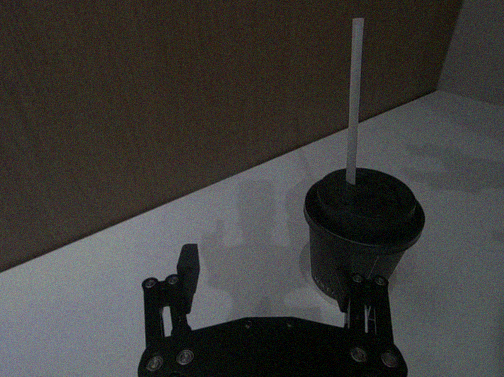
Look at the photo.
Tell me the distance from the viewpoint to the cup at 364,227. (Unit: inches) Looks like 8.5 inches.
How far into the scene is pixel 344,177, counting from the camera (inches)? About 10.0 inches from the camera.
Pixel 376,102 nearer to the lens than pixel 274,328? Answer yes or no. no
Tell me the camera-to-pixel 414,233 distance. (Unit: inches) It's roughly 8.7 inches from the lens.
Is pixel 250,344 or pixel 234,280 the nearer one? Pixel 250,344, I think.
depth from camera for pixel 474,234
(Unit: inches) 13.5 inches from the camera.
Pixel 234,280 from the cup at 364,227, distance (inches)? Roughly 5.8 inches in a straight line.
